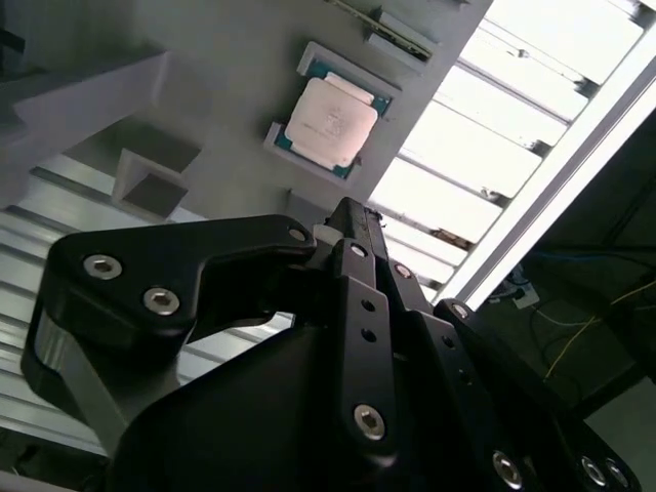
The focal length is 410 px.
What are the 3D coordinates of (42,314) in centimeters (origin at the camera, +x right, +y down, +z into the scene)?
(-5.1, 1.3, 7.2)

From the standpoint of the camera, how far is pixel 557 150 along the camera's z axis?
0.249m

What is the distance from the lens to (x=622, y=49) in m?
0.220

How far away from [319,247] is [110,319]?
67mm

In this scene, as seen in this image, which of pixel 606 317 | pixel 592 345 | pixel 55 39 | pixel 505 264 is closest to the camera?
pixel 55 39

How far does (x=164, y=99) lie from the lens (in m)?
0.237

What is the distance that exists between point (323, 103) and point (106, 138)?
0.140 m

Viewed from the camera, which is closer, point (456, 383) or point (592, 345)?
point (456, 383)

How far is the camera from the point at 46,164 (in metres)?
0.270

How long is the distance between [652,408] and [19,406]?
5.966 feet

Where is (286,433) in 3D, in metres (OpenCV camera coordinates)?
(-0.006, 0.030, 0.063)

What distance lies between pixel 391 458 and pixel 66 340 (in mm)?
58

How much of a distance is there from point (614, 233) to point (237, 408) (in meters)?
1.368

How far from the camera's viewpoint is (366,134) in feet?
0.752

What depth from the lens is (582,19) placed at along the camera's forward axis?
213 mm

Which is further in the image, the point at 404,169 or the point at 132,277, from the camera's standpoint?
the point at 404,169

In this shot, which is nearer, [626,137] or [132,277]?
[132,277]

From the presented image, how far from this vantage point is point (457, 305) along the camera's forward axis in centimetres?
11.9

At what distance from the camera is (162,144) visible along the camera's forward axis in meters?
0.239

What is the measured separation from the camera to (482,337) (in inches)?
4.19

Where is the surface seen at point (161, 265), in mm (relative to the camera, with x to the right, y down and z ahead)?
(-32, 4, 78)

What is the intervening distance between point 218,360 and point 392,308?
0.958 feet

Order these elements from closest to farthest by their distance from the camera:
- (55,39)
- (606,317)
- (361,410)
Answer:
1. (361,410)
2. (55,39)
3. (606,317)
